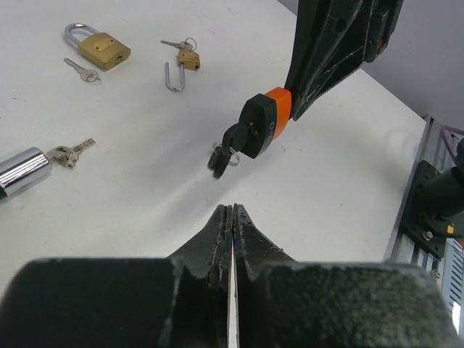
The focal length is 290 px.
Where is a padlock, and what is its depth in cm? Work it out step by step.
Location: (100, 47)
Endpoints: (66, 26), (120, 62)
Apparent size = sqrt((120 - 66)**2 + (62 - 26)**2) = 65 px
Real size ~ 7.6 cm
Depth = focal length * real size / apparent size = 290 * 7.6 / 65 = 33.9 cm
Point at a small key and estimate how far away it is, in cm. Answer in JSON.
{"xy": [89, 75], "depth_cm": 32.8}
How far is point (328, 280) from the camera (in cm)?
3.2
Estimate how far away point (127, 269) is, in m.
0.034
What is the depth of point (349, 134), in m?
0.476
